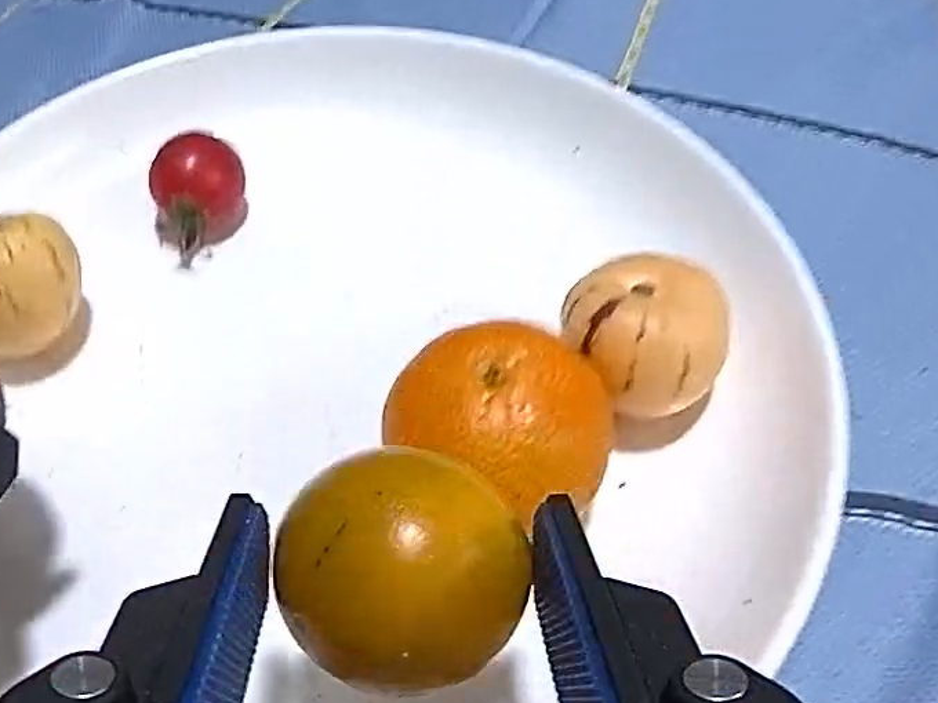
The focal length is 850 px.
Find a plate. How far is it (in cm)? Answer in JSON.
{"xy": [425, 182], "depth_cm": 25.9}
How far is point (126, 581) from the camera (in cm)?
17.8
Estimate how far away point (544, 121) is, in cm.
25.5
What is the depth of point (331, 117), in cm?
27.1
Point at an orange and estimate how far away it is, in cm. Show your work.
Pixel: (509, 400)
Edges: (415, 355), (606, 468)
Apparent size = √((606 − 415)² + (468 − 355)²) = 222 px
Physical size ≈ 4.5 cm
Depth = focal length × physical size ÷ apparent size = 850 × 4.5 ÷ 222 = 17.2 cm
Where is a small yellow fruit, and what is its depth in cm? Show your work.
Pixel: (647, 319)
Edges: (607, 263), (703, 396)
Apparent size = √((703 − 607)² + (396 − 263)²) = 164 px
Physical size ≈ 3.7 cm
Depth = focal length × physical size ÷ apparent size = 850 × 3.7 ÷ 164 = 19.2 cm
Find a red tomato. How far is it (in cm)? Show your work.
Pixel: (195, 177)
Edges: (184, 134), (212, 241)
Apparent size = √((212 − 184)² + (241 − 134)²) = 111 px
Physical size ≈ 3.2 cm
Depth = focal length × physical size ÷ apparent size = 850 × 3.2 ÷ 111 = 24.5 cm
